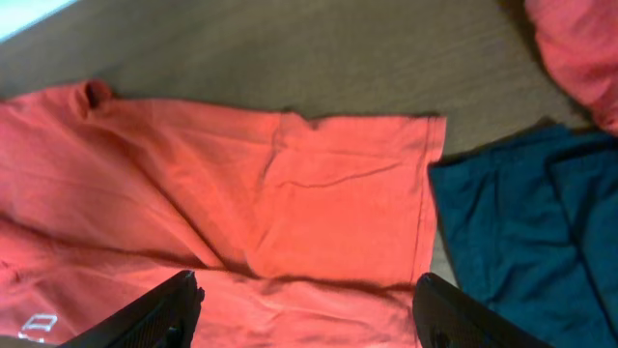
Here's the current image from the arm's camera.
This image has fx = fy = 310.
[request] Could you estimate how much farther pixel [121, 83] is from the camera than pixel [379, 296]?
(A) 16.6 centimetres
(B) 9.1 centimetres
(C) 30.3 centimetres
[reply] B
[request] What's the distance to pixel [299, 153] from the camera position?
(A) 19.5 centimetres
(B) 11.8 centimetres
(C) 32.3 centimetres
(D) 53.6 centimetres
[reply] C
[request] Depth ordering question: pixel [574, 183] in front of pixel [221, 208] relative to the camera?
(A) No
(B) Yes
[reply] B
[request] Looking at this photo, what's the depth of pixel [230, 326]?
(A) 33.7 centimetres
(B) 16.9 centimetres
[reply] A
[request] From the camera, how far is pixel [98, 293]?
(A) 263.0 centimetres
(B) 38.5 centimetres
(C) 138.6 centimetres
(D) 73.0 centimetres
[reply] B
